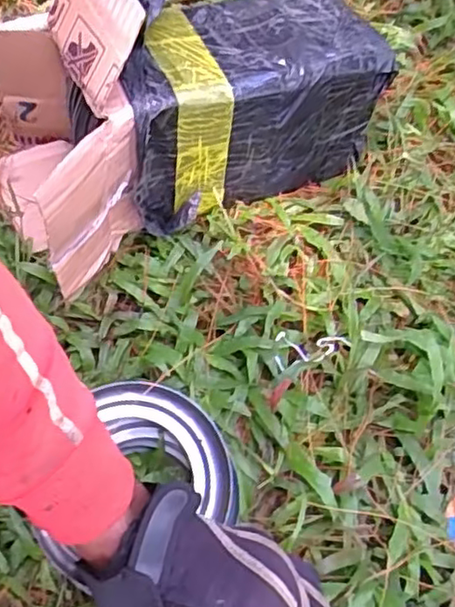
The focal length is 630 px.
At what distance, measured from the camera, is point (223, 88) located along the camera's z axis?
19.97 inches

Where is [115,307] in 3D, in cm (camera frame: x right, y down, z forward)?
(-9.6, 0.4, 53.8)

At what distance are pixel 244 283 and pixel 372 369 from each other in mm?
136

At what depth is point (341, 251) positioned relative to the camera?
603 mm

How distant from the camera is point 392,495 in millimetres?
471

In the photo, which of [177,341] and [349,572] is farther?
[177,341]

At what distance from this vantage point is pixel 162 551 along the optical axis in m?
0.341

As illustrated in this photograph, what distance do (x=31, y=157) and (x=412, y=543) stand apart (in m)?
0.481

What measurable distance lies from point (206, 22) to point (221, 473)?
0.385m

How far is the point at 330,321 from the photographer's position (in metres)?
0.520

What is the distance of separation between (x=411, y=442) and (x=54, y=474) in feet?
0.948

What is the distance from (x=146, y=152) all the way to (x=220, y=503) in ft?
0.917

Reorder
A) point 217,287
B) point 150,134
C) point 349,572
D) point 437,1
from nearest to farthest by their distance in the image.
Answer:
1. point 349,572
2. point 150,134
3. point 217,287
4. point 437,1

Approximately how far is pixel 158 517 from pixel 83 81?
1.099 feet

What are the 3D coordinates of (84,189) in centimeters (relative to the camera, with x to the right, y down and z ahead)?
(-10.9, -8.7, 47.6)

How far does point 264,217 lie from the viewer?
61.7 cm

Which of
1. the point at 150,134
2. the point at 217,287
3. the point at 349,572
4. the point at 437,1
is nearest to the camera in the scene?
the point at 349,572

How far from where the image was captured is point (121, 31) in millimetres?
458

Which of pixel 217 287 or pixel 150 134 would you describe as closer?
pixel 150 134

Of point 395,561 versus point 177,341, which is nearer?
point 395,561

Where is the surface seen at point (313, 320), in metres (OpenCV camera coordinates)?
(0.073, 0.015, 0.540)

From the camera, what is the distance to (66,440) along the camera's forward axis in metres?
0.320

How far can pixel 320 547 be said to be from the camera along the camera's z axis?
45.1 centimetres
